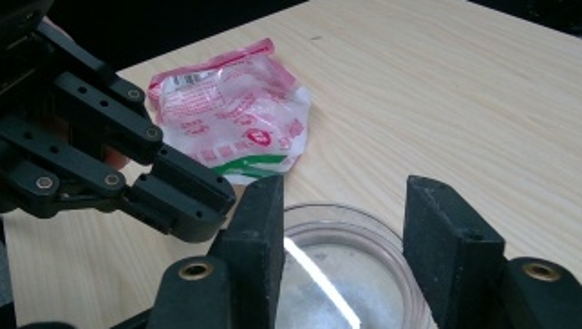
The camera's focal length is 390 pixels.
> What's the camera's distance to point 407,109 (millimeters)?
376 mm
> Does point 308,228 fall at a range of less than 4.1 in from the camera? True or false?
false
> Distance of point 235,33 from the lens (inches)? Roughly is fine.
22 in
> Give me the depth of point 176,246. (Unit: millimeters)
294 mm
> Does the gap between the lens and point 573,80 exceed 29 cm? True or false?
true
